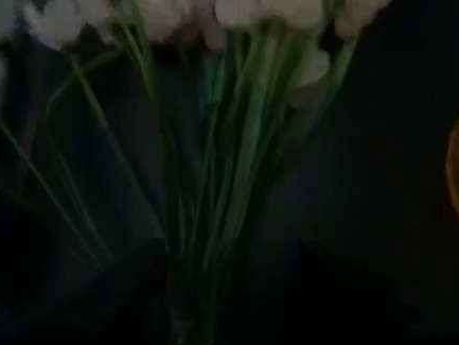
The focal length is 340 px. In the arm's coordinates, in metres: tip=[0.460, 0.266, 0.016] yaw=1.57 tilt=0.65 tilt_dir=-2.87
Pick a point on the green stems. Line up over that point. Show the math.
Green stems: at (191, 308)
Where the gripper would land: (238, 253)
Error right in the image ≈ -0.016 m
Error up in the image ≈ -0.018 m
Image right, in the arm's axes = (cos(yaw), sin(yaw)) = (cos(1.57), sin(1.57)) = (0.001, 1.000)
Image up, in the arm's axes = (-sin(yaw), cos(yaw)) = (-1.000, 0.001)
Move = error right × image right + error up × image up = -0.016 × (0.001, 1.000) + (-0.018) × (-1.000, 0.001) = (0.018, -0.016) m
Goal = tip + move = (0.460, 0.266) + (0.018, -0.016) = (0.478, 0.250) m
Distance to move = √(0.018² + (-0.016)²) = 0.024 m
Lined up before the move (within 0.02 m)? 0.024 ≥ 0.02, so no
